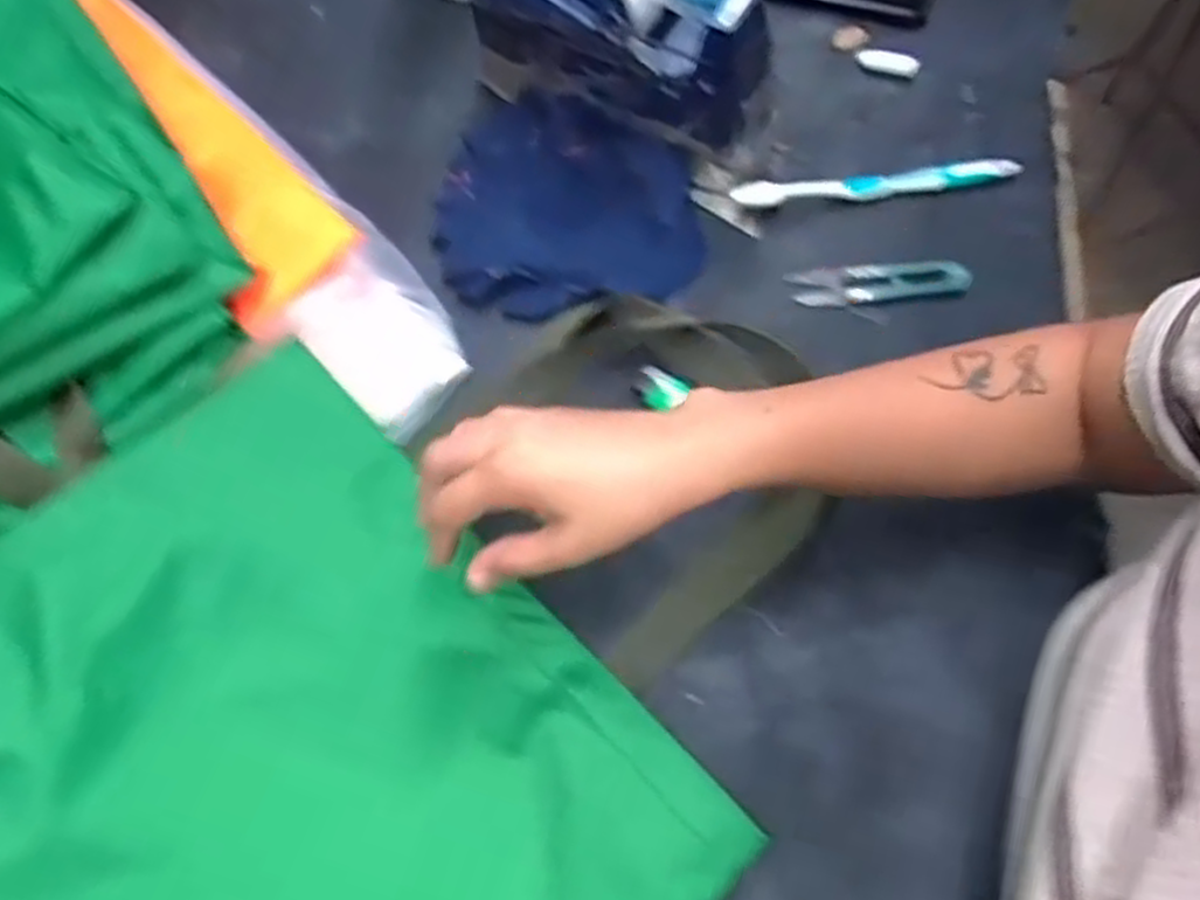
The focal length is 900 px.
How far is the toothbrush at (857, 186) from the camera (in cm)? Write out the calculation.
Edge pixels: (730, 199), (1021, 171)
True size parallel to the image plane ≈ 18.5 cm
Size in pixels = sqrt((1021 - 730)^2 + (199 - 171)^2) = 292 px
Distance = focal length * true size / size in pixels = 900 * 18.5 / 292 = 57.0 cm
